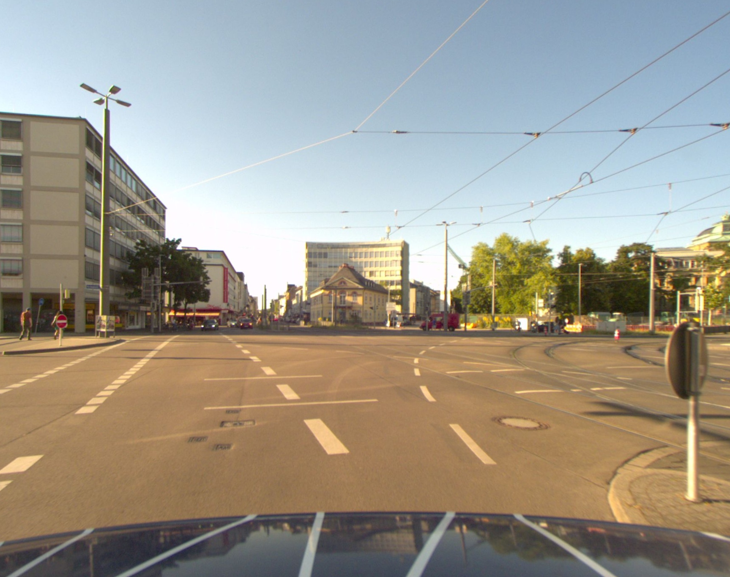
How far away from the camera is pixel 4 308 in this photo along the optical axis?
32102 millimetres

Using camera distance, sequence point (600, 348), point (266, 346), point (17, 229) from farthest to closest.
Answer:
point (17, 229) → point (600, 348) → point (266, 346)

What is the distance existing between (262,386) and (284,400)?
155 centimetres

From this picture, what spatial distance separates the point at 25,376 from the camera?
9292mm

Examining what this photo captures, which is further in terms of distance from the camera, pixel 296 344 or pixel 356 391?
pixel 296 344

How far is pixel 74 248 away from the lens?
32522 mm

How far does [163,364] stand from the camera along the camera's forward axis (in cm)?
1208

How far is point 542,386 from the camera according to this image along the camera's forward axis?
9767 mm

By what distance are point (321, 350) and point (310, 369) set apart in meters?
6.35

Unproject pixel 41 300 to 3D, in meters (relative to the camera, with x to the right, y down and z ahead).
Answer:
(-27.31, 0.97, 29.48)

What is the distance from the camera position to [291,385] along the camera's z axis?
8942 millimetres

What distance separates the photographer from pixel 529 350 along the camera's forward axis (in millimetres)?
19930

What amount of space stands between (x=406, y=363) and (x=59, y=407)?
10322 millimetres

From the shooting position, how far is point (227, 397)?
756cm

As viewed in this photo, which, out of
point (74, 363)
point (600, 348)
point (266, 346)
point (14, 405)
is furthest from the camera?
point (600, 348)

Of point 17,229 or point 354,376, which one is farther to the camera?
point 17,229

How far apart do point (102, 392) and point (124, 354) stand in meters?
7.96

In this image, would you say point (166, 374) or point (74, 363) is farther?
point (74, 363)

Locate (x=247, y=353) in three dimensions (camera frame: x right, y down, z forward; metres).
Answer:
(-5.01, 2.77, 15.61)

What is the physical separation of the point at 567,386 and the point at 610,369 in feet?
14.9

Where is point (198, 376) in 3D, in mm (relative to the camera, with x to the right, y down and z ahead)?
(-4556, 2391, 9860)

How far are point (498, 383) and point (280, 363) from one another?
677 cm

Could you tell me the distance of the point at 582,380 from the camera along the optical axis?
1072 cm
